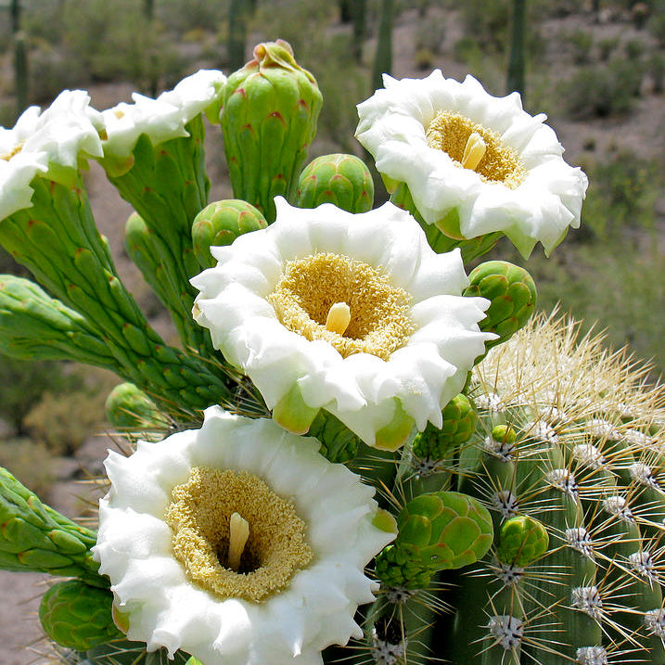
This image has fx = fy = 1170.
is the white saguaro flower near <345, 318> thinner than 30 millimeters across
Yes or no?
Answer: no
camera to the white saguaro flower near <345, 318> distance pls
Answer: Looks like 319 millimeters.
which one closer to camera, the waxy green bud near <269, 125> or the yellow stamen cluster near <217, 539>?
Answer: Pretty sure it's the yellow stamen cluster.
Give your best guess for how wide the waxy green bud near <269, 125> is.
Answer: It measures about 33 millimeters.
